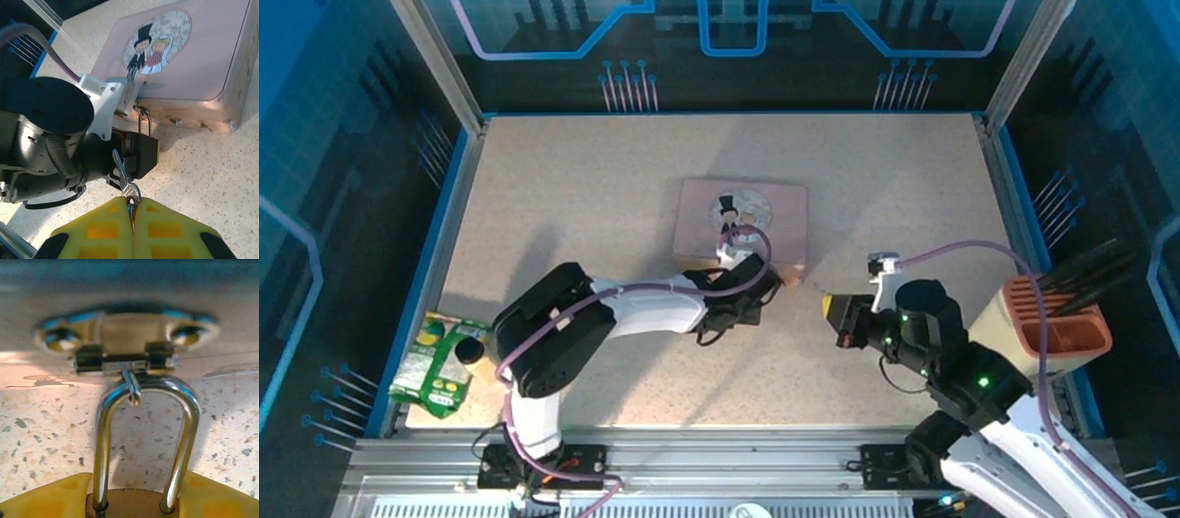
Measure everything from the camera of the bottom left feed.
Q: Estimate depth: point (x=84, y=448). Tell me briefly.
A: Measured from the camera, point (x=84, y=448) is 0.102 m away.
Q: Estimate depth: the padlock seen at (x=135, y=505). Tell me briefly.
A: Measured from the camera, the padlock seen at (x=135, y=505) is 0.077 m away.
Q: Estimate depth: point (x=16, y=389). Tell me briefly.
A: Measured from the camera, point (x=16, y=389) is 0.101 m away.
